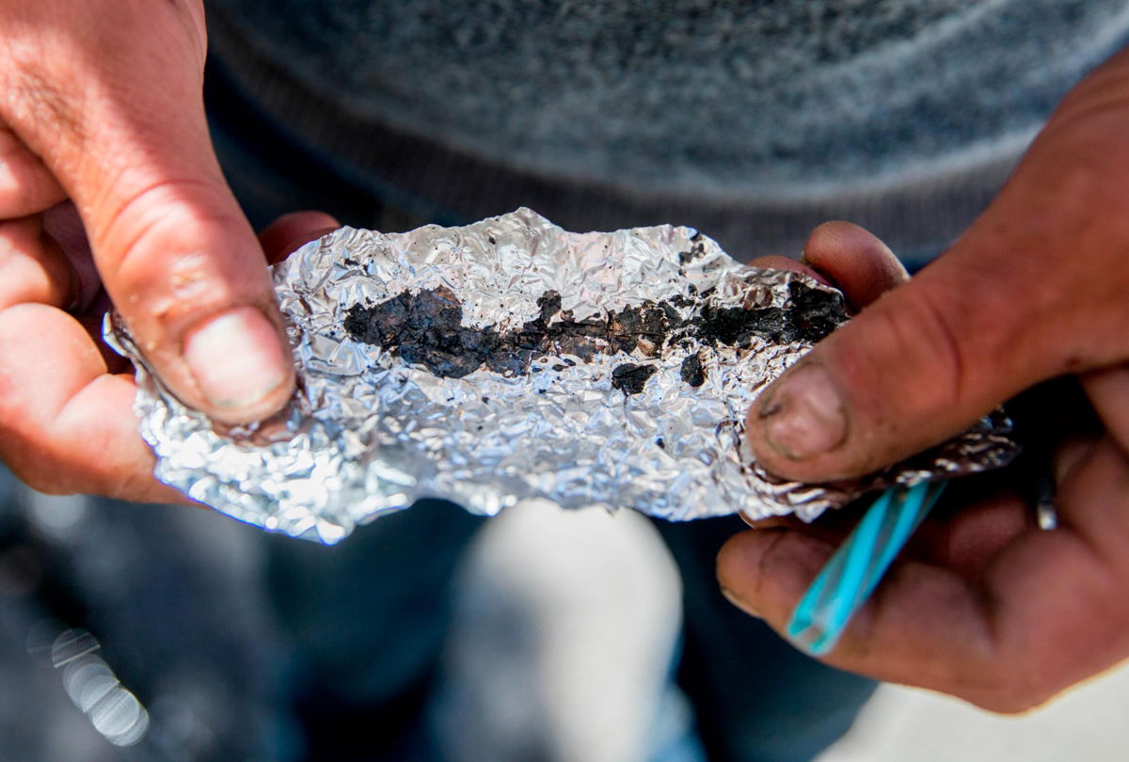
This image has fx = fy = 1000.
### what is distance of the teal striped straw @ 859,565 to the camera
Close to 15.0 cm.

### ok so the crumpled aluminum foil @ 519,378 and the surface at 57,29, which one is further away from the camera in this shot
The crumpled aluminum foil @ 519,378 is further.

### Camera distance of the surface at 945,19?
18.6 cm from the camera.

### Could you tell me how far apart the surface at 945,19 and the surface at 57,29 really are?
Straight line: 15.4 cm.

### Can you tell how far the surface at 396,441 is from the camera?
Somewhere near 17.6 cm.

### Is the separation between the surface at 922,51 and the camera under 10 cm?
No.

